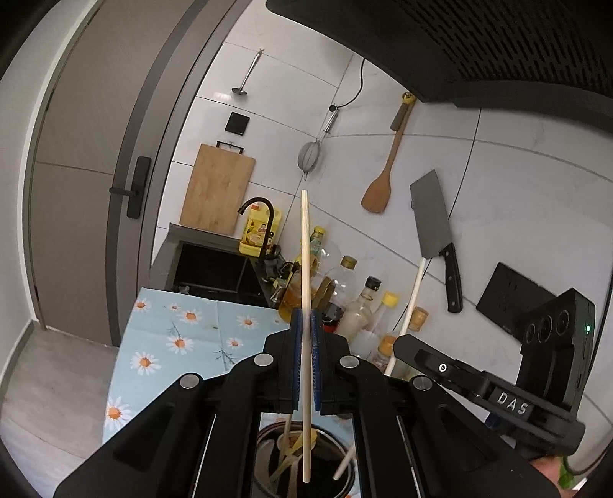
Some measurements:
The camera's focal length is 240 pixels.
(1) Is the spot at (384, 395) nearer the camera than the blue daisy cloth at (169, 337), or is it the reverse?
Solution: The spot at (384, 395)
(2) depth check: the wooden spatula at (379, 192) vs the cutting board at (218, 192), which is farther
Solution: The cutting board
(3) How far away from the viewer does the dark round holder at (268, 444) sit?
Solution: 0.182 meters
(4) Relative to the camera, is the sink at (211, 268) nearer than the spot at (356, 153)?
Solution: No
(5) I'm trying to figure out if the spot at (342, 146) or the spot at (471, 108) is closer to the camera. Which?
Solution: The spot at (471, 108)
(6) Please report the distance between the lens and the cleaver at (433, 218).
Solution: 0.420 meters
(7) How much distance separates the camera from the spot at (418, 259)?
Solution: 0.453 meters
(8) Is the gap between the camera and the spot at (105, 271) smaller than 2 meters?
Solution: Yes
